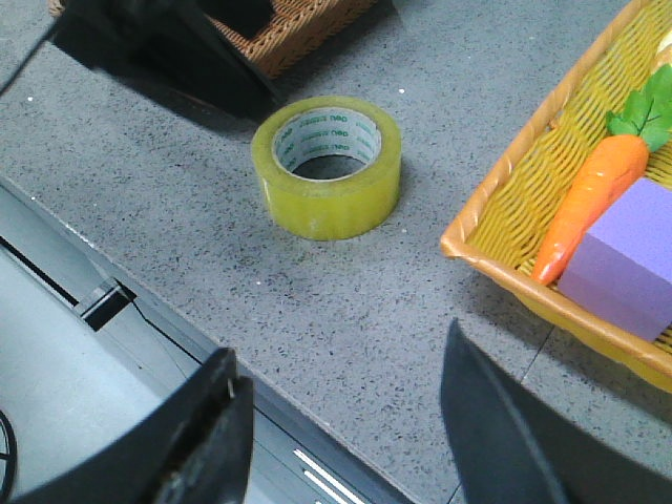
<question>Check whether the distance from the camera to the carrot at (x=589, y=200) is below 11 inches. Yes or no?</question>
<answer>no</answer>
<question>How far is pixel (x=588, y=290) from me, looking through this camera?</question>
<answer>approximately 12.1 inches</answer>
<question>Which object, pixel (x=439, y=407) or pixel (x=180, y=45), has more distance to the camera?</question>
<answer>pixel (x=439, y=407)</answer>
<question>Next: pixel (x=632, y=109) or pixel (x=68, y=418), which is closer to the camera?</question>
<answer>pixel (x=632, y=109)</answer>
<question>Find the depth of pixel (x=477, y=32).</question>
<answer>approximately 21.3 inches</answer>
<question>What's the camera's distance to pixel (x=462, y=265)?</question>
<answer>approximately 14.3 inches</answer>
